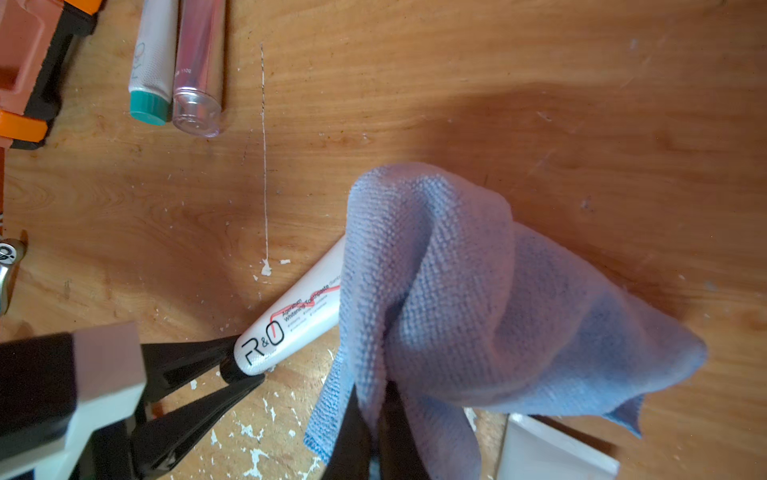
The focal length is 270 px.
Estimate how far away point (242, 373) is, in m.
0.196
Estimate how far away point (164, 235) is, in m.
0.278
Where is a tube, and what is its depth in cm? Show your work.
Location: (302, 315)
Endpoints: (277, 300), (314, 338)
Span in the image = √((314 − 277)² + (338 − 300)²) = 53 px
Physical span ≈ 3.7 cm
Distance from the camera = focal length × physical span / span in the image = 270 × 3.7 / 53 = 18.8 cm
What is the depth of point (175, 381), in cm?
19.8
